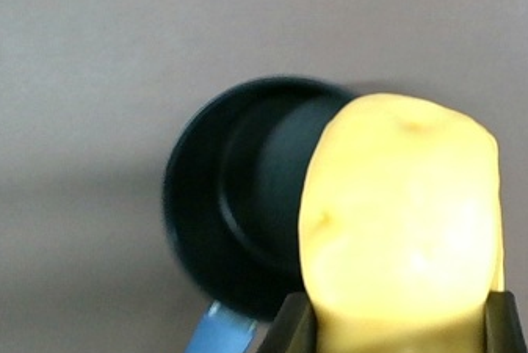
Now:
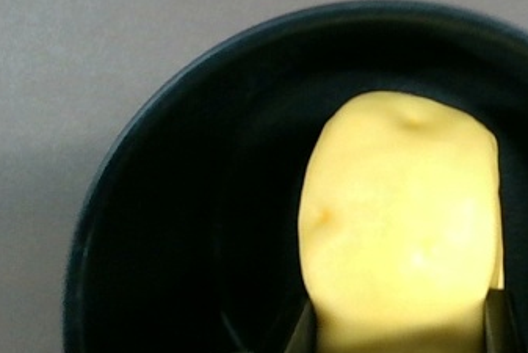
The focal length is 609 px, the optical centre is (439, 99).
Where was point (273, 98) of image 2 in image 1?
[242, 112]
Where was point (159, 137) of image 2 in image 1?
[192, 132]
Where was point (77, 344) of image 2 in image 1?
[165, 213]
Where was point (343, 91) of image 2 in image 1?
[276, 108]
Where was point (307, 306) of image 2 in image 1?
on the gripper
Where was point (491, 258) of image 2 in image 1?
moved
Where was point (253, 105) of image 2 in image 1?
[233, 116]
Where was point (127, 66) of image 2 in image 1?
[172, 97]
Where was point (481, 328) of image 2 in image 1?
on the gripper
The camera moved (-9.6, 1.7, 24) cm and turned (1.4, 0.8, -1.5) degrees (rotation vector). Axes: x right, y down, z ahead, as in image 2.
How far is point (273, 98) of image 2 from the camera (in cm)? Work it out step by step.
Match in image 1: (242, 112)
Lens distortion: small
With the camera's turn undone = (242, 112) rotated by (-1.4, -0.8, 1.5) degrees = (232, 122)
Shift in x = 232 − 273 = -41 px
Pixels from centre = 232 − 439 = -207 px
Depth = (focal length × move right − pixels from centre × move ahead) / shift = (609 × (-9.6) − (-207) × 24) / (-41) = (-5846.4 − (-4968)) / (-41) = -878.4 / (-41) = 21.4 cm
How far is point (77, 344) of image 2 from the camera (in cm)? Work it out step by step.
Match in image 1: (165, 213)
Lens distortion: small
With the camera's turn undone = (165, 213) rotated by (-1.4, -0.8, 1.5) degrees = (150, 222)
Shift in y = 222 − 344 = -122 px
Pixels from centre = 222 − 99 = 123 px
Depth = (focal length × move down − pixels from centre × move ahead) / shift = (609 × 1.7 − 123 × 24) / (-122) = (1035.3 − 2952) / (-122) = -1916.7 / (-122) = 15.7 cm
